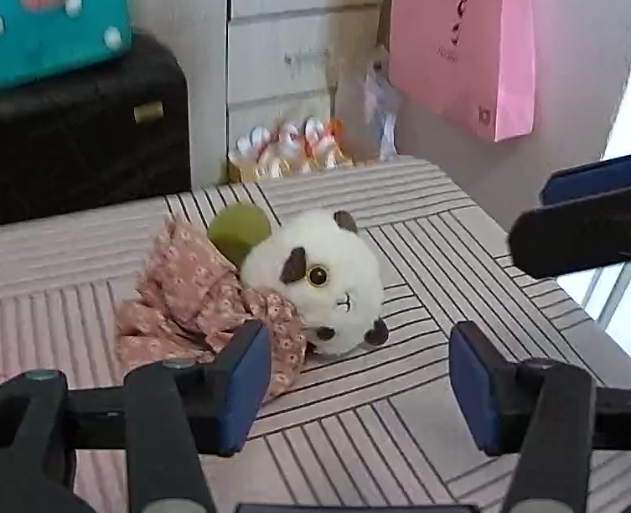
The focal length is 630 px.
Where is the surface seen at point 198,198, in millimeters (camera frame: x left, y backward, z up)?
(87, -460, 42)

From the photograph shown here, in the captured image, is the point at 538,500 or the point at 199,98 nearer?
the point at 538,500

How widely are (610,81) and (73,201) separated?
0.819 metres

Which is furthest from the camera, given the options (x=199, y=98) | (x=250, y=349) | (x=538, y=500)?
(x=199, y=98)

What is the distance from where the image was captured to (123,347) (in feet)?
1.055

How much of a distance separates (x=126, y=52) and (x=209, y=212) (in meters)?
0.602

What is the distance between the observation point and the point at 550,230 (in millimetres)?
151

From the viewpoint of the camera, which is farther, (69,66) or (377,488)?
(69,66)

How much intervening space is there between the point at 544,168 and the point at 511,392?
0.888m

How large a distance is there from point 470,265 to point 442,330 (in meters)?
0.071

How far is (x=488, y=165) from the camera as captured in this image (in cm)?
104.7

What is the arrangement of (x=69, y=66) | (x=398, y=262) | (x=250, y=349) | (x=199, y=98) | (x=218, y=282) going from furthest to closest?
(x=199, y=98) > (x=69, y=66) > (x=398, y=262) > (x=218, y=282) > (x=250, y=349)

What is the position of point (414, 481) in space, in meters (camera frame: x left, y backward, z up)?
(-0.048, -0.296, -0.113)

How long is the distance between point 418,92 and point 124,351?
0.855m

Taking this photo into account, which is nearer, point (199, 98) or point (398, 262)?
point (398, 262)

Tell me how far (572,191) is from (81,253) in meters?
0.323

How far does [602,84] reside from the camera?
2.515 feet

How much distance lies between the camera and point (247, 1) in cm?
111.3

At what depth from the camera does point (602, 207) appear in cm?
14.0

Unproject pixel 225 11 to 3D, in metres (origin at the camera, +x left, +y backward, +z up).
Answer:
(0.173, -1.106, 0.456)

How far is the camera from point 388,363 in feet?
1.165

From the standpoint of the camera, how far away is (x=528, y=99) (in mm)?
889

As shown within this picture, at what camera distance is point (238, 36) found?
3.783ft
